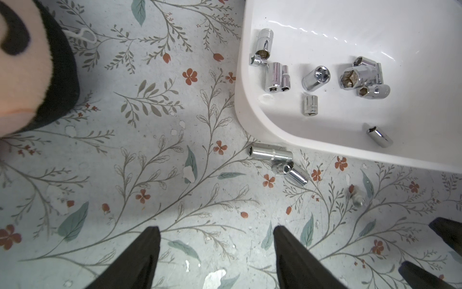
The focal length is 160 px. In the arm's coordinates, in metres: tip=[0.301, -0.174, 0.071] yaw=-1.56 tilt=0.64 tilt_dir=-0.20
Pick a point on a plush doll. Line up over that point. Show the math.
Plush doll: pixel (39, 81)
Going straight down, the gripper lands at: (210, 207)
Offset right in the image ≈ -0.109 m
Offset up in the image ≈ 0.085 m
Image right, in the arm's axes = (cos(yaw), sin(yaw)) = (cos(-1.56), sin(-1.56)) = (0.011, -1.000)
Image up, in the arm's axes = (-sin(yaw), cos(yaw)) = (1.000, 0.011)
Move = offset right · image right + offset up · image up = -0.109 · (0.011, -1.000) + 0.085 · (1.000, 0.011) = (0.084, 0.110) m
Goal = tip + move = (0.301, -0.174) + (0.084, 0.110) = (0.385, -0.064) m
Length of the move = √(0.084² + 0.110²) = 0.138 m
Lined up already (within 0.02 m)? 0.138 ≥ 0.02, so no
